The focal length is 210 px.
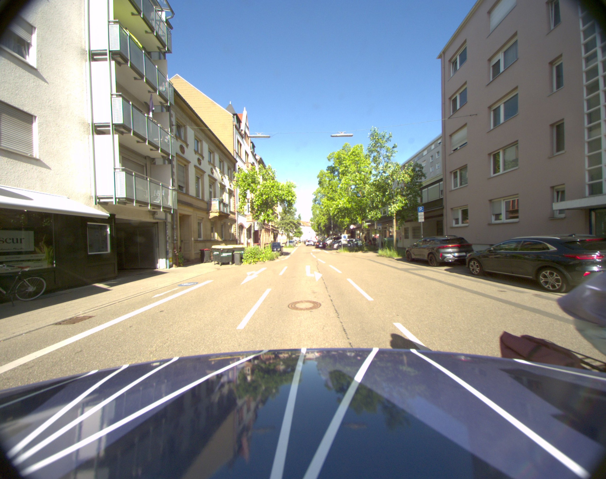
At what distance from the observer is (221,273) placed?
1212cm

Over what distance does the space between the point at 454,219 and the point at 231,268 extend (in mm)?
16592

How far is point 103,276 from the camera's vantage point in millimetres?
8586

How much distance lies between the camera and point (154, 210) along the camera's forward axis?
397 inches

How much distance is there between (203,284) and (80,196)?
5.39 metres

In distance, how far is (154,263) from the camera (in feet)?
39.9

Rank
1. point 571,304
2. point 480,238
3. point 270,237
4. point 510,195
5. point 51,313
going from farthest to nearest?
point 270,237 → point 480,238 → point 510,195 → point 51,313 → point 571,304

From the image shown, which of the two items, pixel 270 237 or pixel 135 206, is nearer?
pixel 135 206

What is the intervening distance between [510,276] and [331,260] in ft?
35.8

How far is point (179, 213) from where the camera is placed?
1371cm

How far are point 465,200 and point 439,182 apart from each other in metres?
7.21

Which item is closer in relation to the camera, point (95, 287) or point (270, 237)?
point (95, 287)

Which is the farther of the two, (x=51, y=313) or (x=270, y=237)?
(x=270, y=237)

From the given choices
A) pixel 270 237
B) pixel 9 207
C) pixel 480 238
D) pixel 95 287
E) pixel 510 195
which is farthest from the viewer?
pixel 270 237

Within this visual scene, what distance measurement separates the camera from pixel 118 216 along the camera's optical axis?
9.35 metres

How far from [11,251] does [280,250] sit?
17183 millimetres

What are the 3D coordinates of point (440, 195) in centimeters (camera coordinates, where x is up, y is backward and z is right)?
(450, -2074, 1327)

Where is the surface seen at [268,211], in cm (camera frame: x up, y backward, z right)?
(246, -1698, -283)

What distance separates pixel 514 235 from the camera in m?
11.2

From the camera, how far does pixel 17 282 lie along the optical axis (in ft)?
18.7

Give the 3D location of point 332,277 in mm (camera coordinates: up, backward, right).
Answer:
(-1551, -9142, 1194)

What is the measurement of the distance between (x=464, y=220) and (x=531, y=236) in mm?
6338

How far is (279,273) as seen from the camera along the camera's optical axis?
11.1 meters
